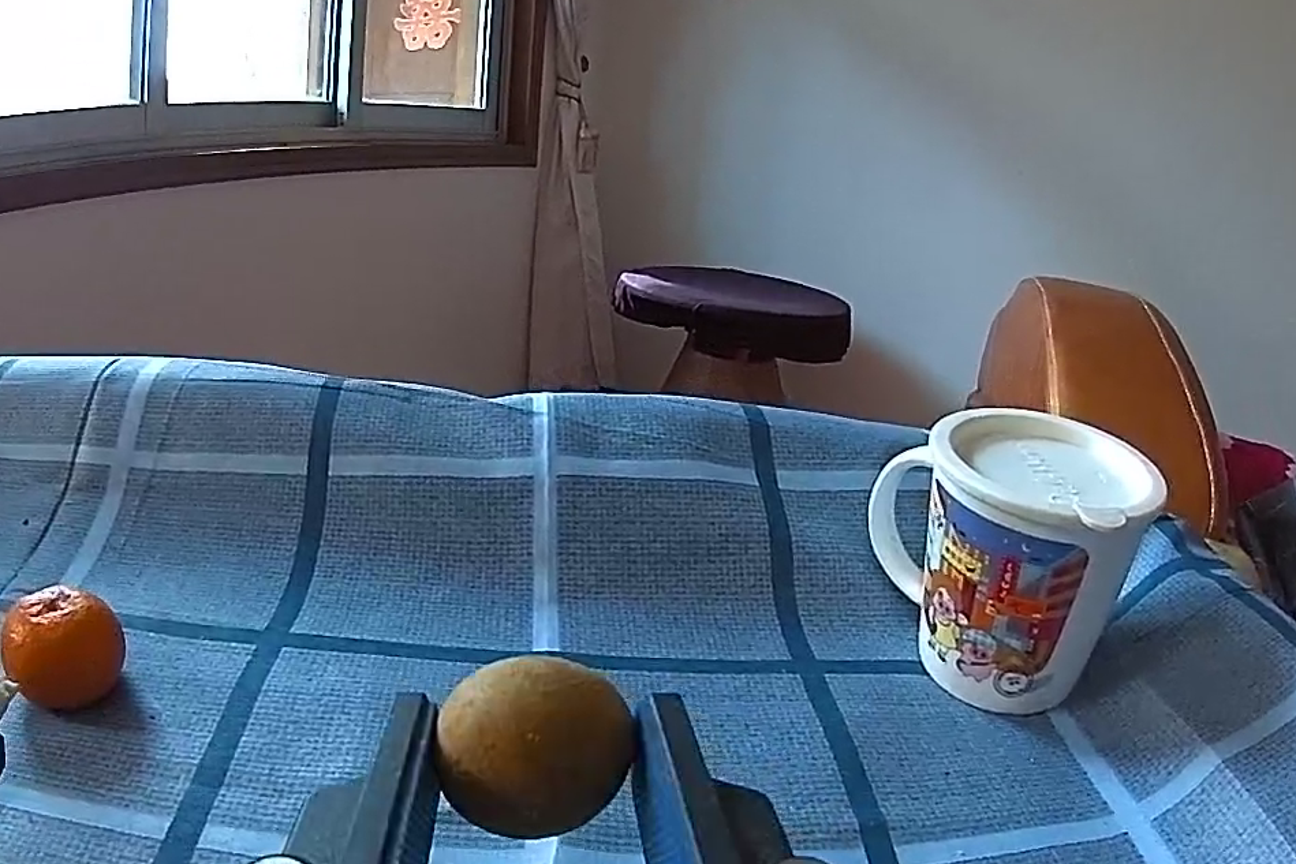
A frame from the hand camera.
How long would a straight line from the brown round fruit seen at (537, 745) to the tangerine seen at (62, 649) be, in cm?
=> Around 22 centimetres, point to point.
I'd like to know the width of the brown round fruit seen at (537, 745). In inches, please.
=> I'd say 1 inch.
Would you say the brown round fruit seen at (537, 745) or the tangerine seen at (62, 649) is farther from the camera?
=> The more distant is the tangerine.
